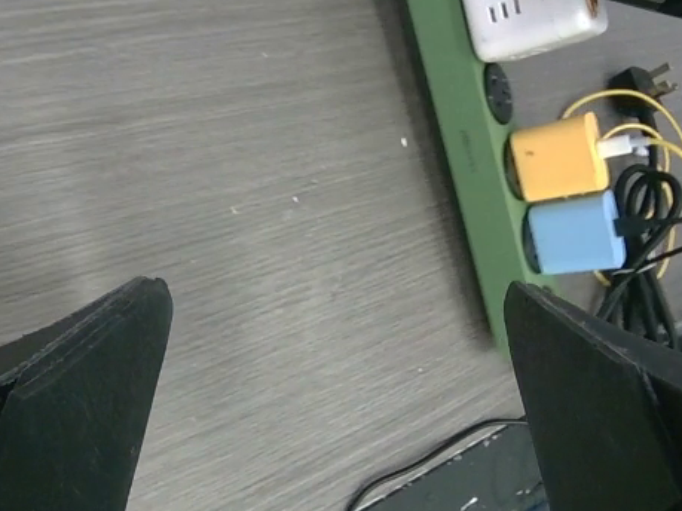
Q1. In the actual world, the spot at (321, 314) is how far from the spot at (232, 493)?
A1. 9.8 centimetres

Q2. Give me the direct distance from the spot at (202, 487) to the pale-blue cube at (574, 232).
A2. 23.3 centimetres

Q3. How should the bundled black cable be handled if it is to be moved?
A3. It should be grasped gently around the bundle and lifted slowly, so that it does not snag on the neighbouring cords.

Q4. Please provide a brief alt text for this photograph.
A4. Gripper above a floor beside a power strip

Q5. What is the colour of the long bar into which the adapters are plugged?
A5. The long bar is green.

